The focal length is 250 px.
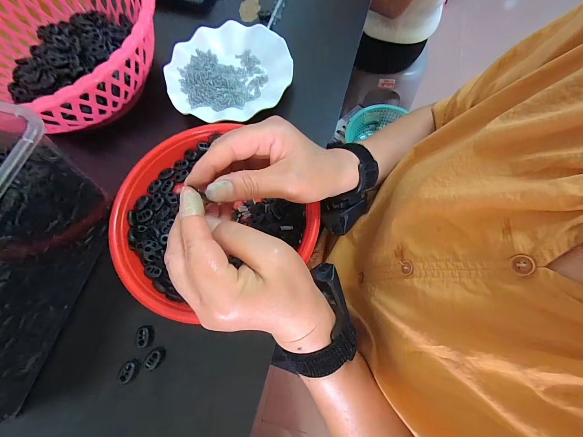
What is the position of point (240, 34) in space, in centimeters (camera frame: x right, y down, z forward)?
(-7.9, -28.8, 39.2)

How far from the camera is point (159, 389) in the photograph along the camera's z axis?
331mm

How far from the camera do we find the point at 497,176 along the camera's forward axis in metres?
0.186

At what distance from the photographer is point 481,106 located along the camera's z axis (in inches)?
8.81

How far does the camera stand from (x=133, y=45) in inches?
11.28

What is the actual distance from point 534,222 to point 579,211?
0.067 feet

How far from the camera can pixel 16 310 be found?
223mm

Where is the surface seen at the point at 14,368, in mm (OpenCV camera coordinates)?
(-266, 144, 240)

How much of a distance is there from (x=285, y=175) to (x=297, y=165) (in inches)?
0.56

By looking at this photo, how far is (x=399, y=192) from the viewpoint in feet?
0.878

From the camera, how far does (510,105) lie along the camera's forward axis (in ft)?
0.673

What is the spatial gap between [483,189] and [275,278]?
163mm

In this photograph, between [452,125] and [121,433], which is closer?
[452,125]

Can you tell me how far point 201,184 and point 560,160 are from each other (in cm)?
24.2

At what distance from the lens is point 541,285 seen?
15.2 cm

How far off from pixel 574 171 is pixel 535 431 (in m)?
0.147

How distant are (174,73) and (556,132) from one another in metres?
0.432

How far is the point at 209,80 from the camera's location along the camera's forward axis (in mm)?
373

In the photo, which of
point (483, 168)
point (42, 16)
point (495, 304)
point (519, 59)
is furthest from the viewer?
point (42, 16)

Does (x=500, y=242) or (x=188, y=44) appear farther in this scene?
(x=188, y=44)

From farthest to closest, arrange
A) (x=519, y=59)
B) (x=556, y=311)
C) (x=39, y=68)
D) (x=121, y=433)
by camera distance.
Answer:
1. (x=39, y=68)
2. (x=121, y=433)
3. (x=519, y=59)
4. (x=556, y=311)

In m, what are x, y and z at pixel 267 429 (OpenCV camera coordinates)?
(-0.082, 0.713, 0.845)

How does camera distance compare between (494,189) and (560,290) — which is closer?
(560,290)
